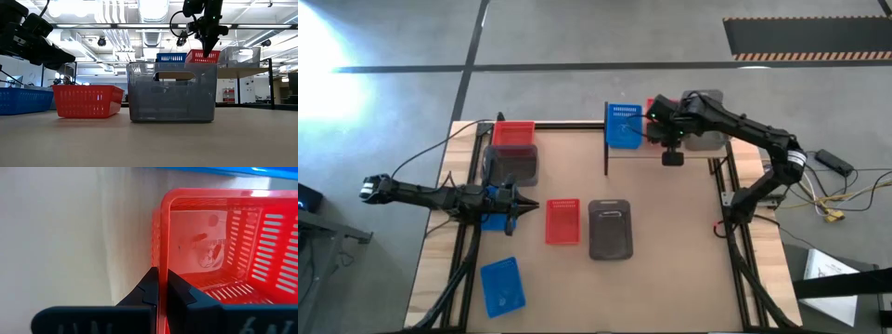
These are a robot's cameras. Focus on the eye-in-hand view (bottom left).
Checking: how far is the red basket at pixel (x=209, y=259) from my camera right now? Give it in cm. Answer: 25.1cm.
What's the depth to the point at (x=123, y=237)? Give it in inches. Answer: 10.5in.
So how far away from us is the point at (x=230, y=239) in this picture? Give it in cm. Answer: 24.8cm.
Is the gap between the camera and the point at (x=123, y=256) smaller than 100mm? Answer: No.
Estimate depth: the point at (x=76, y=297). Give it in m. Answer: 0.266m.
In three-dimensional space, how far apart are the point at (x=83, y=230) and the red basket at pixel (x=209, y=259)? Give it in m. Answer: 0.217m.
